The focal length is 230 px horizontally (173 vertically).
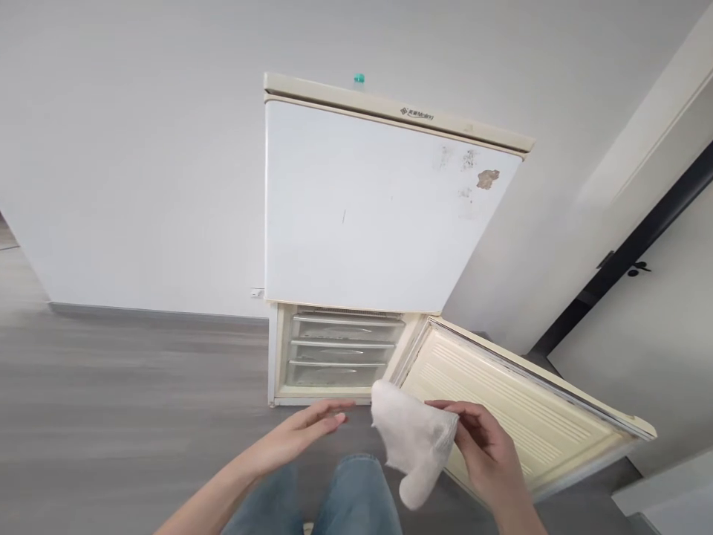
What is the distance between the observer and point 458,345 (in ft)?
2.019

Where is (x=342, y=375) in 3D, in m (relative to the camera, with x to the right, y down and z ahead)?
(-0.055, 0.614, 0.997)

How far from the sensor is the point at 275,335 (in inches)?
31.70

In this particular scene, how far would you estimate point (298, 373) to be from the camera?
100.0 centimetres

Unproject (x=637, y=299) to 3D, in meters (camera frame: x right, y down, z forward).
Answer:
(1.538, 0.235, 1.093)

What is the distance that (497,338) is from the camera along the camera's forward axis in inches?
59.53

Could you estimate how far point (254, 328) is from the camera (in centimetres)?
138.9

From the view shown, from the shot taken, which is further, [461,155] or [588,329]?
[588,329]

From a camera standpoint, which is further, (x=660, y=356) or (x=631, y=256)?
(x=631, y=256)

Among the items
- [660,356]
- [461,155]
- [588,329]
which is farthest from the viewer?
[588,329]

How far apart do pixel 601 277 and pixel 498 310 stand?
2.107 feet

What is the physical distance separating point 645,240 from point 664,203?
0.260 metres

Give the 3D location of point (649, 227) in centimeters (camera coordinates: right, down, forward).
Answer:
(152.7, -27.8, 103.6)

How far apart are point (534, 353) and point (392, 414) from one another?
198.7 centimetres

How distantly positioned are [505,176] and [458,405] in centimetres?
55.1

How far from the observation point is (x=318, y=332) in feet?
2.790

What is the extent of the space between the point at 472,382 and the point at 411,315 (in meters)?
0.307

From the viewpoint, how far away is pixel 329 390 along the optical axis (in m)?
1.028

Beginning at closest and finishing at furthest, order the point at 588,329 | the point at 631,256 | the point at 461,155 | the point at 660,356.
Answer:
1. the point at 461,155
2. the point at 660,356
3. the point at 631,256
4. the point at 588,329

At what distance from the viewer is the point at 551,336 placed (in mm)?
1490

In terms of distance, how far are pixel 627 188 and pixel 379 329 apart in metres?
1.417

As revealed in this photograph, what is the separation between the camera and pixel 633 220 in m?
1.019
